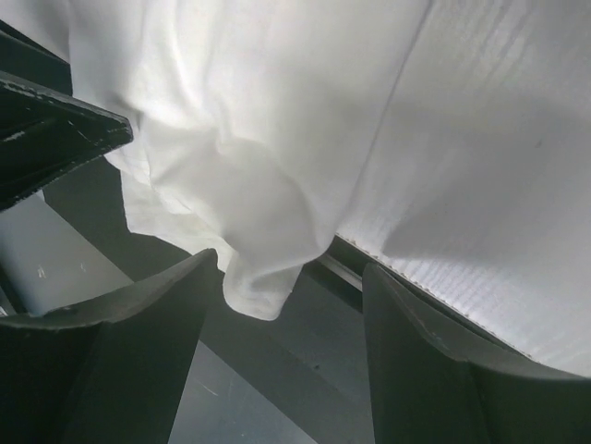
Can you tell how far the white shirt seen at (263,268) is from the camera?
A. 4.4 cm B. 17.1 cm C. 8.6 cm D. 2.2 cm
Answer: B. 17.1 cm
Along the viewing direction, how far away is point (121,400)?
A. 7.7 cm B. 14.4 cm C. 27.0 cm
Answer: A. 7.7 cm
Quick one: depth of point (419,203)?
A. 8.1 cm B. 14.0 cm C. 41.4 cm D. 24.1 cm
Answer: B. 14.0 cm
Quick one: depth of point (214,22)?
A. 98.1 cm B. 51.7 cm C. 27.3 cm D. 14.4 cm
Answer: D. 14.4 cm
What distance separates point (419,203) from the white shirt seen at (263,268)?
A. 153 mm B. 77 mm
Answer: B. 77 mm
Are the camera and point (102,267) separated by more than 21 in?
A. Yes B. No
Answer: B. No
